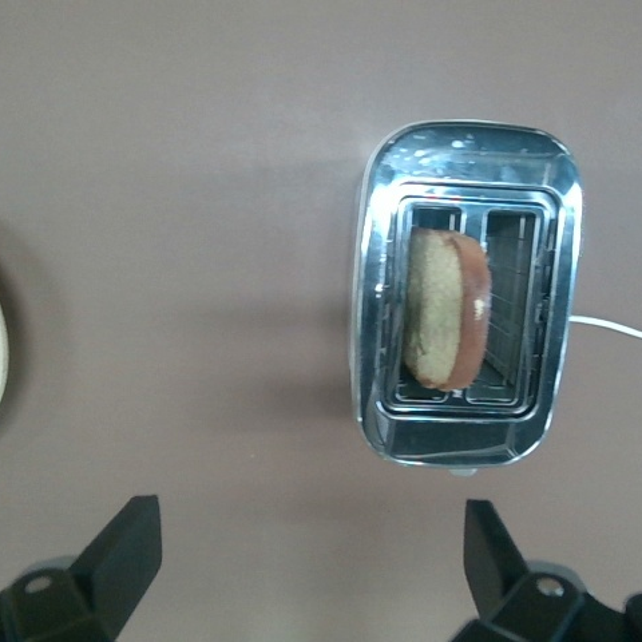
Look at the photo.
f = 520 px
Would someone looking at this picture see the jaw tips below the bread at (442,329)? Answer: yes
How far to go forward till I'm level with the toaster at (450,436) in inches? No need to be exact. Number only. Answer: 8
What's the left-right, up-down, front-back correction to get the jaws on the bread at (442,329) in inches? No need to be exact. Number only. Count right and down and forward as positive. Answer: (3, -1, 7)
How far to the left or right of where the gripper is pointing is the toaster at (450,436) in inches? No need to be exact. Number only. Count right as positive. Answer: 3
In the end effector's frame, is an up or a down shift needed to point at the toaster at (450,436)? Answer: down
